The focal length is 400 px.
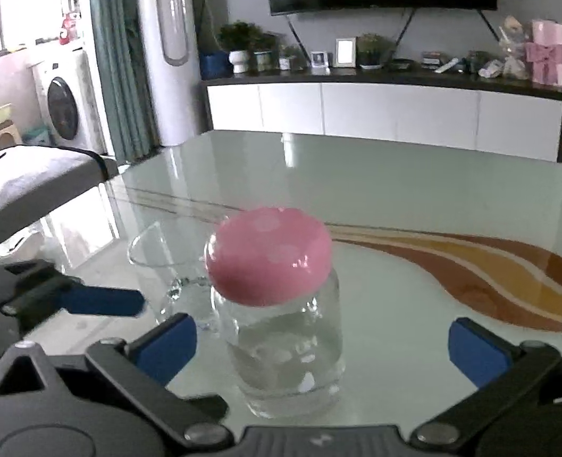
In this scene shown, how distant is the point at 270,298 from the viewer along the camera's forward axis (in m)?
0.176

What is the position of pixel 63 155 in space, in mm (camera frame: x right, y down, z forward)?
(-723, -241, 1160)

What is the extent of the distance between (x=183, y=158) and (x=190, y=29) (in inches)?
75.90

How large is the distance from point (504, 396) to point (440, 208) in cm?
44.5

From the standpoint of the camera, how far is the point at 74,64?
2325mm

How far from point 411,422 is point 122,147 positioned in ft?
8.322

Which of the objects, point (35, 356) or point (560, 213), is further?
point (560, 213)

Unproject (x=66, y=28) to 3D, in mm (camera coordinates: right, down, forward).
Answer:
(-1707, -1535, 2487)

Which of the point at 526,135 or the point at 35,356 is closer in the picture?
the point at 35,356

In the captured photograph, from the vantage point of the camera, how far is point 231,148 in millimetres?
808

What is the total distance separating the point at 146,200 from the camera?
2.040ft

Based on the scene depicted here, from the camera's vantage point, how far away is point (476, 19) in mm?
1589

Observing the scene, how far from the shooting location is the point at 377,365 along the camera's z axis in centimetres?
28.3

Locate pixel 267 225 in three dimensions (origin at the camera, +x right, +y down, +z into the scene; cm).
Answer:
(-0.7, -0.1, 19.0)

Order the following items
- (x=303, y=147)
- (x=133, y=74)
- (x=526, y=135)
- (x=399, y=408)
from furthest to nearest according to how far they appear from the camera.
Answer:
(x=133, y=74), (x=526, y=135), (x=303, y=147), (x=399, y=408)

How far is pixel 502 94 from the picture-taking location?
1.432m

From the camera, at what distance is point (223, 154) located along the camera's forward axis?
0.776 meters

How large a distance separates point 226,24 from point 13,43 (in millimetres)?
1840

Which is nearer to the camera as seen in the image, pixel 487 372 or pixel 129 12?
pixel 487 372

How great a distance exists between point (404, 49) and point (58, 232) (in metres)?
1.895

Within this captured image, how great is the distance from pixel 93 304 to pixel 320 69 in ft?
6.734

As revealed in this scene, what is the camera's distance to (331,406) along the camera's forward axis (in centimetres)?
25.5

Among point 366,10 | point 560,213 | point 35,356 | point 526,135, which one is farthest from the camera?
point 366,10
